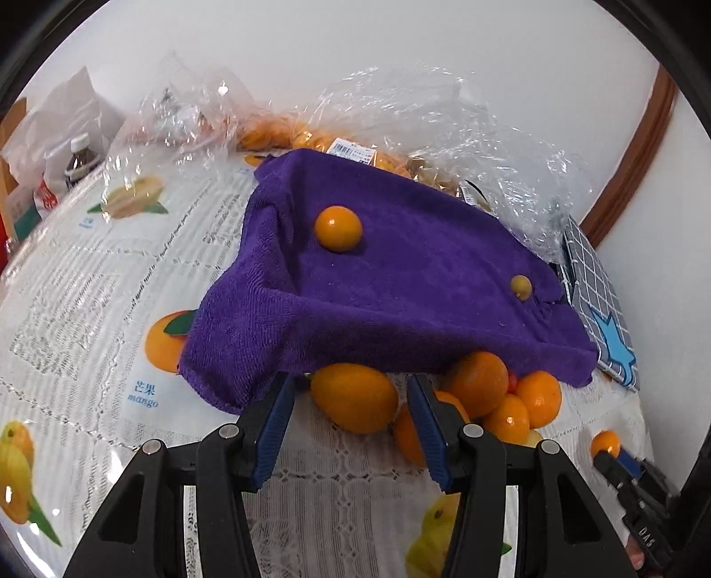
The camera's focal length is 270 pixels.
- estimated depth of the surface at [382, 508]: 4.1 inches.
- dist the surface at [383, 525] to the surface at [187, 189]: 11.5 inches.
- estimated depth of the surface at [365, 396]: 4.6 inches.
- the surface at [383, 525] camera depth: 3.9 inches.
- the surface at [185, 282] camera range: 5.7 inches.
